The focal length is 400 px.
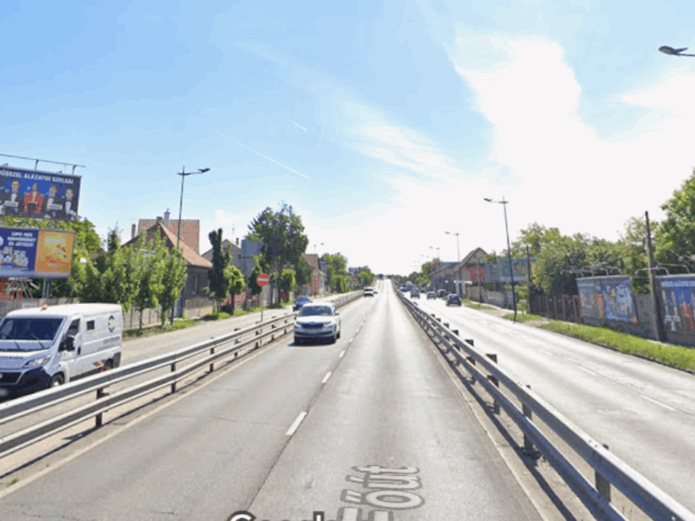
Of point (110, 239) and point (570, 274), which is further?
point (570, 274)

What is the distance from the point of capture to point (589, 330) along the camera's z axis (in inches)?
966

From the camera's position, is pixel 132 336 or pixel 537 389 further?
pixel 132 336

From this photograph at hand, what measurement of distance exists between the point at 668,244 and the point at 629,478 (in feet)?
136

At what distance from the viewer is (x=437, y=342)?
19406mm

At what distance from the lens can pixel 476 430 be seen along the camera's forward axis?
7.29 m

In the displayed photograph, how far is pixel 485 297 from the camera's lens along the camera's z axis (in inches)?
2576

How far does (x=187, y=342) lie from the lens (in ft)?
70.0

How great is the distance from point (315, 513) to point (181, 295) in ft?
125

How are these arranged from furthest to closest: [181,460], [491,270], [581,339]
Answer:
[491,270]
[581,339]
[181,460]

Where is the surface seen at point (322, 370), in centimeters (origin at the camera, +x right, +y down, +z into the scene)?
(-81, 357, 1285)

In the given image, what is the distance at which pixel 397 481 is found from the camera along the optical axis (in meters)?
5.17

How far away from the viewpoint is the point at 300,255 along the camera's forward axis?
7010cm

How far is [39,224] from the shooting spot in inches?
1433

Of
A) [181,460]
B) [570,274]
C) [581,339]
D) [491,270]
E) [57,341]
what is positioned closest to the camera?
[181,460]

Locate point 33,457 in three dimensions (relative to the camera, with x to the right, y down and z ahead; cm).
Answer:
(-476, 300, 599)

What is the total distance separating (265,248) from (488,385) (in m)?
63.4

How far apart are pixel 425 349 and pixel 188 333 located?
16127 mm

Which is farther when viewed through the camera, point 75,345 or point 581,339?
point 581,339

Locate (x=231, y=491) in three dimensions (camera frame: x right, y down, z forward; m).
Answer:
(-1.41, 2.83, 4.85)

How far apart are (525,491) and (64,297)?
28.0 metres

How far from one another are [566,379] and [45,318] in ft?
50.1

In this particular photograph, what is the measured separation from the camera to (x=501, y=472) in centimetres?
553
